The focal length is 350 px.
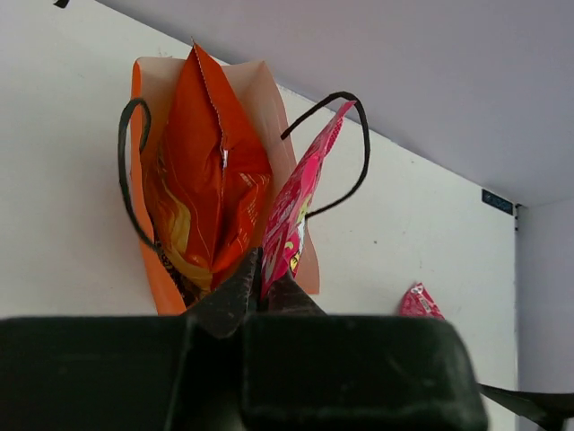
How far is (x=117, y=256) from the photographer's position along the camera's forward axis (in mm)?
474

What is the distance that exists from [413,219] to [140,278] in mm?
513

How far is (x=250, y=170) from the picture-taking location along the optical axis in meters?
0.302

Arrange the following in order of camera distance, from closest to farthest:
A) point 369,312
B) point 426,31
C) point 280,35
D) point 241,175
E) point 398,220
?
point 241,175, point 426,31, point 280,35, point 369,312, point 398,220

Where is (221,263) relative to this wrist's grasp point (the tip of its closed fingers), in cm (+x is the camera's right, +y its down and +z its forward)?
(-4.1, 1.8, 12.5)

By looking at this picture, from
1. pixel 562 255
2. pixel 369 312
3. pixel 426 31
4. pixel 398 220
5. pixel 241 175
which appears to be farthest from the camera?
pixel 562 255

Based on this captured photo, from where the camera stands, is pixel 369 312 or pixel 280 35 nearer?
pixel 280 35

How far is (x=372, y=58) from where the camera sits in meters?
0.545

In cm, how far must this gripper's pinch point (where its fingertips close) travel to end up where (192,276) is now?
16.3

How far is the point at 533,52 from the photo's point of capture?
0.474m

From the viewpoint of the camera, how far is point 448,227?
73.5 cm

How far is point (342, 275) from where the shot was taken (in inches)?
23.90

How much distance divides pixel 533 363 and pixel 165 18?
0.974 m

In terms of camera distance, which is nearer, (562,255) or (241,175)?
(241,175)

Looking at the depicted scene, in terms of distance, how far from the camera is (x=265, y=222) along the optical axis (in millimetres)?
293

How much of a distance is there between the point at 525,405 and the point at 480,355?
0.320 m

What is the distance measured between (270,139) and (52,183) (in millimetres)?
330

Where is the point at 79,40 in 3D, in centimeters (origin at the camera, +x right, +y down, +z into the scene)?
(-29.7, -26.3, 51.5)

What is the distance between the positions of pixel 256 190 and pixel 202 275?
0.082m

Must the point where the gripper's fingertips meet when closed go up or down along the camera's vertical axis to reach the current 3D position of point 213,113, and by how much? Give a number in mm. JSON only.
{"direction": "up", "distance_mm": 95}

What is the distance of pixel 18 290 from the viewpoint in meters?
0.422

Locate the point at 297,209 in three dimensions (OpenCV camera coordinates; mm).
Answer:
(6, -3, 126)

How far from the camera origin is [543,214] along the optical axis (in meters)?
0.826

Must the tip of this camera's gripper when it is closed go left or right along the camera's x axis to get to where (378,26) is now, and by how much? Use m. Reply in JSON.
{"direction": "right", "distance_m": 0.143}

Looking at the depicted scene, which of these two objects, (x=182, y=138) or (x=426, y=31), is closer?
(x=182, y=138)

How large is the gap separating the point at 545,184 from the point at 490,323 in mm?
327

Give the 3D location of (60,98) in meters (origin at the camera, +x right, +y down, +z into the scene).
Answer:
(-0.308, -0.169, 0.488)
